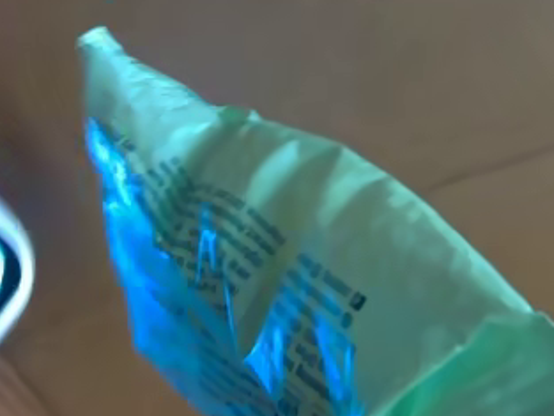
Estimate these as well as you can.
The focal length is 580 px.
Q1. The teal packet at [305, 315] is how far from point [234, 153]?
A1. About 3.3 cm, straight-line.

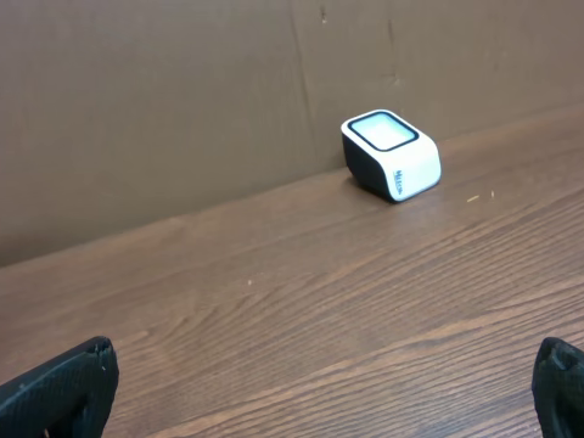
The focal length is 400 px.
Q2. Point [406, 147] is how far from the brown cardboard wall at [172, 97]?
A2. About 33.3 cm, straight-line.

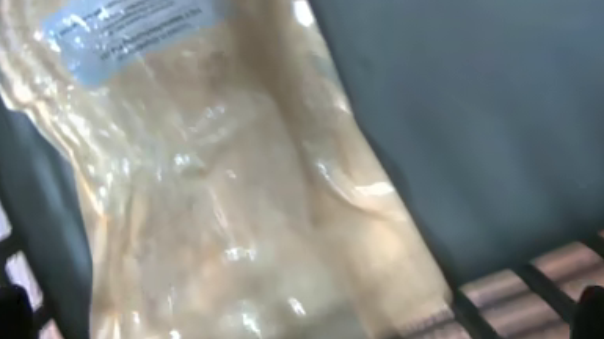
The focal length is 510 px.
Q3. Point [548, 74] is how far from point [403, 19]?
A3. About 7.6 cm, straight-line.

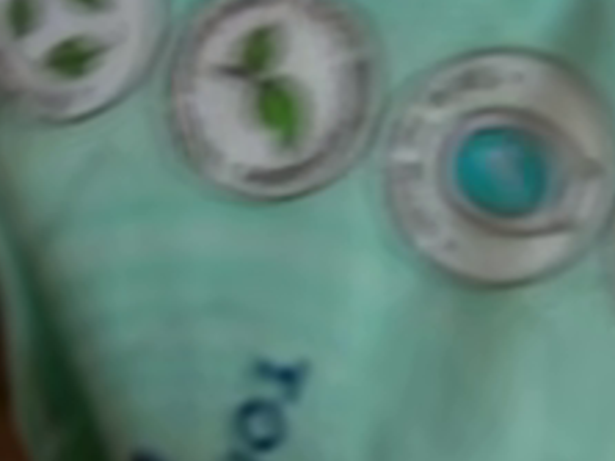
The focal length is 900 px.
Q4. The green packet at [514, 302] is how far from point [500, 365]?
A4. About 0.5 cm, straight-line.

